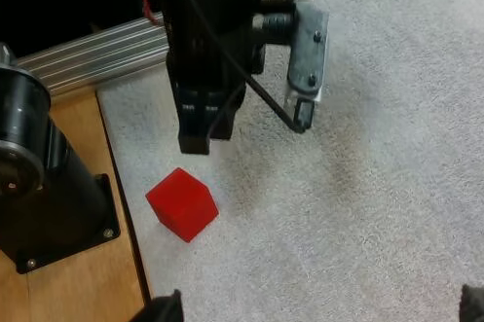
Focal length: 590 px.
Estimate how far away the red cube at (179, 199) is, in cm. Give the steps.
Actual size: about 5.4 cm
Edge pixels: (162, 180), (204, 227)
Size in pixels = sqrt((204 - 162)^2 + (227 - 180)^2) = 63 px
Distance = focal length * actual size / size in pixels = 590 * 5.4 / 63 = 50.6 cm
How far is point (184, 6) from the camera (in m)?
0.361
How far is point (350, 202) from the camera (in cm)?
51.2
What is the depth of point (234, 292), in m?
0.474
